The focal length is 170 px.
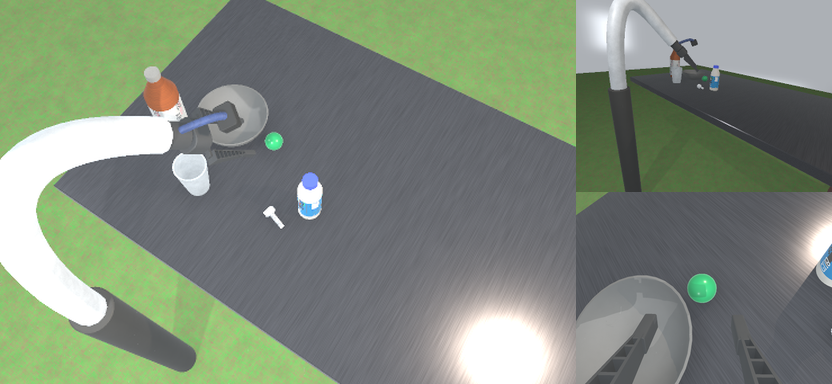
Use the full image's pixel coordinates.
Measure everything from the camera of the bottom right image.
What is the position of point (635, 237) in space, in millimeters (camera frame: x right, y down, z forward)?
(-132, -97, 331)

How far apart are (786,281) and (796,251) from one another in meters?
0.049

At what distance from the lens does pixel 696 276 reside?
225 mm

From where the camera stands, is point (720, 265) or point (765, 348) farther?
point (720, 265)

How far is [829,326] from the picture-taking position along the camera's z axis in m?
0.201

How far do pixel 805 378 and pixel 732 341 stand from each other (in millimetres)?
86

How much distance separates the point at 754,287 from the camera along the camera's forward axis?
0.784 feet

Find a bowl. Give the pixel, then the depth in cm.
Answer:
(622,320), 25.7 cm

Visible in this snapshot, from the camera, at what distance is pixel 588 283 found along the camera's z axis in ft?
1.031

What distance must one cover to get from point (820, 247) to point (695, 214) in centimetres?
20.7

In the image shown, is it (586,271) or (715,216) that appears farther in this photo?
(586,271)

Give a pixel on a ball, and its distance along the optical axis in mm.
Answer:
(701, 288), 215 mm

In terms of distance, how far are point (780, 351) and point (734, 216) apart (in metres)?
0.218

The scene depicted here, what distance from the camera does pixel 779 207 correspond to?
10.96 inches

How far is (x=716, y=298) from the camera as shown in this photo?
0.246 meters

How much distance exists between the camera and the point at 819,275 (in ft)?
0.725

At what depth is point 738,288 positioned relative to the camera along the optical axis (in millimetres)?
244

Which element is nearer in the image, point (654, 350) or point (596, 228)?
point (654, 350)

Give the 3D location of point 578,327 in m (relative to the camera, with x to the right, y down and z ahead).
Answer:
(-0.164, 0.052, 0.226)
